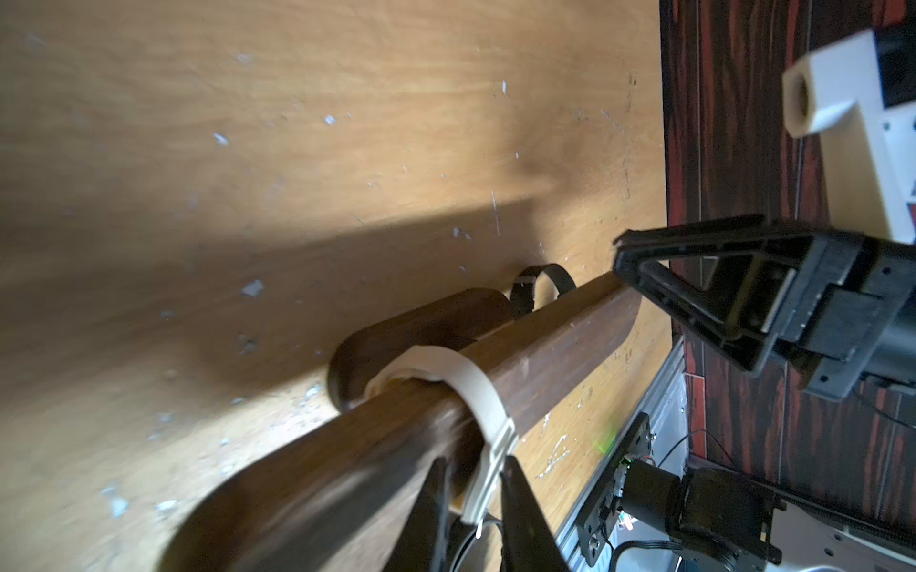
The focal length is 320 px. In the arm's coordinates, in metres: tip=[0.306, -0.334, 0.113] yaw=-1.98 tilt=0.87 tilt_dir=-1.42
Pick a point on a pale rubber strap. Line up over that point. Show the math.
Pale rubber strap: pixel (472, 382)
Going straight down, the gripper lands at: (443, 455)
Error right in the picture: about 0.012 m
Error up in the picture: about 0.020 m
Picture right, in the arm's axes = (cos(yaw), sin(yaw)) = (cos(-1.98), sin(-1.98)) = (-0.398, -0.917)
Picture up, in the arm's axes = (-sin(yaw), cos(yaw)) = (0.917, -0.398)
Move = error right * picture right + error up * picture up = 0.012 * (-0.398, -0.917) + 0.020 * (0.917, -0.398) = (0.014, -0.019) m
New position = tip + move = (0.306, -0.334) + (0.014, -0.019) = (0.320, -0.353) m
Length of the move = sqrt(0.014^2 + (-0.019)^2) = 0.024 m
Already lined up (within 0.02 m)? 0.024 >= 0.02, so no
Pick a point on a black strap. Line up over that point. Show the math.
Black strap: pixel (523, 289)
Going straight down, the gripper lands at: (443, 455)
Error right in the picture: about 0.143 m
Error up in the picture: about 0.042 m
Picture right, in the arm's axes = (cos(yaw), sin(yaw)) = (cos(-1.98), sin(-1.98)) = (-0.398, -0.917)
Picture up, in the arm's axes = (-sin(yaw), cos(yaw)) = (0.917, -0.398)
Move = error right * picture right + error up * picture up = 0.143 * (-0.398, -0.917) + 0.042 * (0.917, -0.398) = (-0.018, -0.148) m
New position = tip + move = (0.306, -0.334) + (-0.018, -0.148) = (0.288, -0.482) m
Length of the move = sqrt((-0.018)^2 + (-0.148)^2) = 0.149 m
Already lined up (within 0.02 m)? 0.149 >= 0.02, so no
